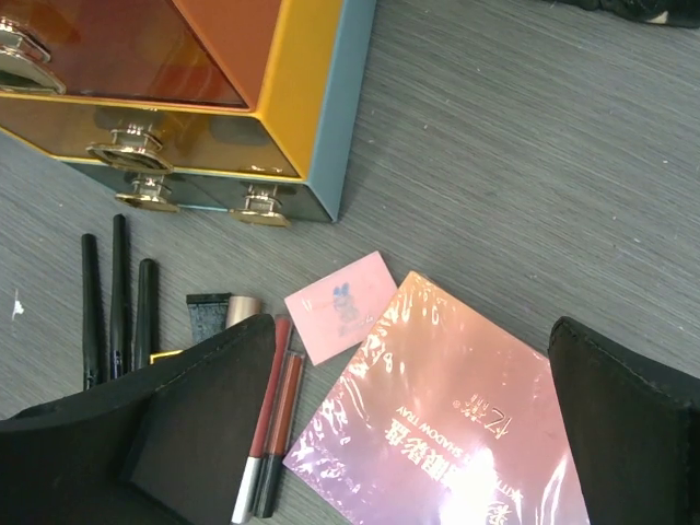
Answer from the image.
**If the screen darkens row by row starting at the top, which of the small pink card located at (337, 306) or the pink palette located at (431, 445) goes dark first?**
The small pink card.

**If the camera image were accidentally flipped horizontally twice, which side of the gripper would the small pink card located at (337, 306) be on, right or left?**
Left.

